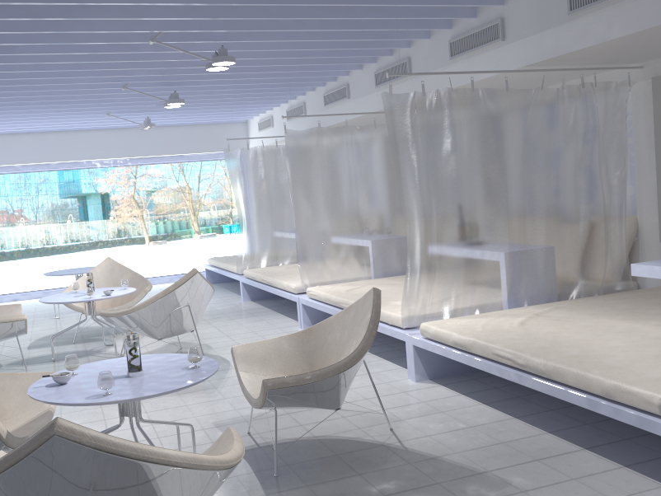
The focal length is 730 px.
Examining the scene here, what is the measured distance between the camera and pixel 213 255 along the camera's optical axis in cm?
1338

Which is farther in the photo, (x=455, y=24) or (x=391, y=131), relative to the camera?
(x=455, y=24)

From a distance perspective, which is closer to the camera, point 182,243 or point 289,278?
point 289,278

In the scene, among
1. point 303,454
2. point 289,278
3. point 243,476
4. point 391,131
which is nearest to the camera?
point 243,476

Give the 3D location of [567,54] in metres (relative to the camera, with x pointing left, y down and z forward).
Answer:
(-1.49, -1.22, 4.66)

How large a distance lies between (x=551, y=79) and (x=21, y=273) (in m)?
9.59

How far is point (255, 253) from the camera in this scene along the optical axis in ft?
29.3

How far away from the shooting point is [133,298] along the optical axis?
291 inches

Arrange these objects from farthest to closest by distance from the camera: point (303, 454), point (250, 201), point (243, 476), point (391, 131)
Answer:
point (250, 201)
point (391, 131)
point (303, 454)
point (243, 476)

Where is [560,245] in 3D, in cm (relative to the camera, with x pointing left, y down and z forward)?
(-159, -2, 513)

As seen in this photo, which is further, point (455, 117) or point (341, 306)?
point (341, 306)

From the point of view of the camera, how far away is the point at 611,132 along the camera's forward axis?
5.30 meters

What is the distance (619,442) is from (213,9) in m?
3.48

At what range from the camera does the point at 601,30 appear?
14.1ft

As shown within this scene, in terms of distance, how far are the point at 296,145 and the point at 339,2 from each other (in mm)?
2168

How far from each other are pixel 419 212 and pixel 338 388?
167 cm

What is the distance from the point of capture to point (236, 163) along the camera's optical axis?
8.77 metres

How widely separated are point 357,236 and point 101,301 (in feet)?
8.88

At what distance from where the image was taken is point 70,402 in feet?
9.30

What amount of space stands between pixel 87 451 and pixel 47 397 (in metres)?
1.19

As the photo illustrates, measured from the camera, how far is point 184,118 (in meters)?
10.6

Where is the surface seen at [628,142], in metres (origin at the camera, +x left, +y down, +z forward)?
(-2.33, -0.83, 5.82)

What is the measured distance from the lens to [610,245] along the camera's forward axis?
5389mm
